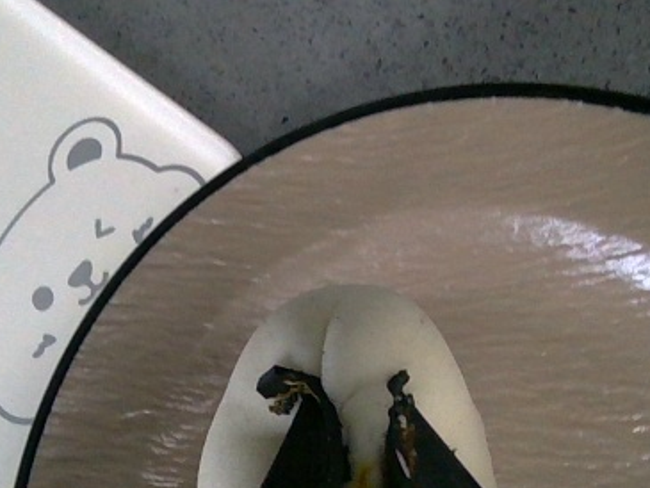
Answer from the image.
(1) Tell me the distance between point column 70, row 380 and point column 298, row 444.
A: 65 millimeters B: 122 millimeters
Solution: B
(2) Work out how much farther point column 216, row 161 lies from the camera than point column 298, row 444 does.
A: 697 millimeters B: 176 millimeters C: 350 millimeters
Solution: B
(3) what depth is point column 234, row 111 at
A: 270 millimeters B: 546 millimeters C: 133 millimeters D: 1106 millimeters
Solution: A
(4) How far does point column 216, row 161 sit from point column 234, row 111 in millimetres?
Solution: 23 millimeters
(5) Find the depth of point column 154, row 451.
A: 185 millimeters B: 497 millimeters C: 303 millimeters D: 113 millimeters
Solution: A
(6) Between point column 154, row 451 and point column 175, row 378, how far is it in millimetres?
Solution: 20 millimeters
